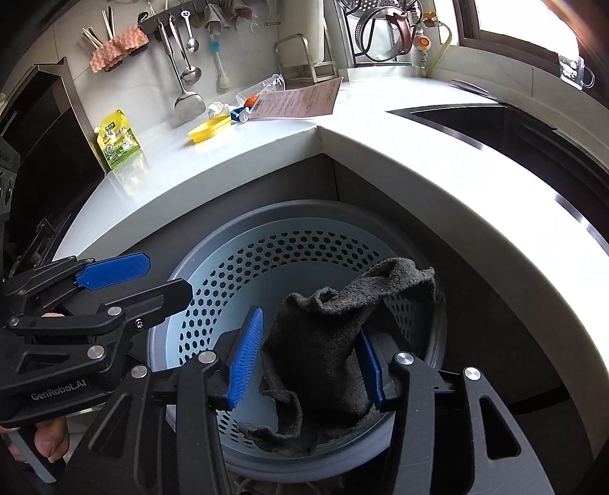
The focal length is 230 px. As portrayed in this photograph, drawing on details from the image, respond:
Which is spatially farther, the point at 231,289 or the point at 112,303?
the point at 231,289

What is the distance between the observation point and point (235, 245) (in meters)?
0.276

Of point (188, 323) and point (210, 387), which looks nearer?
point (210, 387)

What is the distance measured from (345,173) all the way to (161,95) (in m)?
0.700

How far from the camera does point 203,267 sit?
25.7cm

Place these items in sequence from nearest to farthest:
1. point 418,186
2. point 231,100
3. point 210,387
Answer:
point 210,387
point 418,186
point 231,100

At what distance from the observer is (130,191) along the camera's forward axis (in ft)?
0.862

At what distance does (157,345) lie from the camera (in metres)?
0.179

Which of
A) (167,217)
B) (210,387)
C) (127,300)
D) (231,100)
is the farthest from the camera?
(231,100)

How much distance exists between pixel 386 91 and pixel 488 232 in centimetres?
40.0

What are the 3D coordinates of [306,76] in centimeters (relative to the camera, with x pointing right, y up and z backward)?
(0.0, 53.6, -52.9)

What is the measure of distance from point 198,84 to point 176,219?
2.049 ft

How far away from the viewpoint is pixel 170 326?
20.8 cm

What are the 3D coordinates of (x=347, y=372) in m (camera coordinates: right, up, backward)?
(0.020, -0.054, -0.101)

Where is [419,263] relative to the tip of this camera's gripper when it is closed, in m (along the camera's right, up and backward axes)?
(0.091, 0.034, -0.046)

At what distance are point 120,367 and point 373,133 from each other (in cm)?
25.6

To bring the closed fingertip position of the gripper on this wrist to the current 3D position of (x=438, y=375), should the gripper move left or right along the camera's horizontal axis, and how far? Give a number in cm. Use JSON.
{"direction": "right", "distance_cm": 4.7}

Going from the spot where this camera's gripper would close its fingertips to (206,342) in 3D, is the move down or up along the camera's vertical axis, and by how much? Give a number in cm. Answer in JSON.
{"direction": "down", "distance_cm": 6.7}

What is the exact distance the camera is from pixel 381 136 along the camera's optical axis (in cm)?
19.1

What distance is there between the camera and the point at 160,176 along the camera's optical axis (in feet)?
0.852

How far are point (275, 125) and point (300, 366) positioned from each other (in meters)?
0.291

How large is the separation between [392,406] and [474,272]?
0.122 meters

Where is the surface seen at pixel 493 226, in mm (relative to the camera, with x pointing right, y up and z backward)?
(105, 19, -100)

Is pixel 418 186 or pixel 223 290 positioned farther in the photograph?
pixel 223 290

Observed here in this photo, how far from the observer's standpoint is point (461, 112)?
263 millimetres

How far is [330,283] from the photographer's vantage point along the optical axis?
32.7 centimetres

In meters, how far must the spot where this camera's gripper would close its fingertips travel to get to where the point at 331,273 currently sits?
0.191
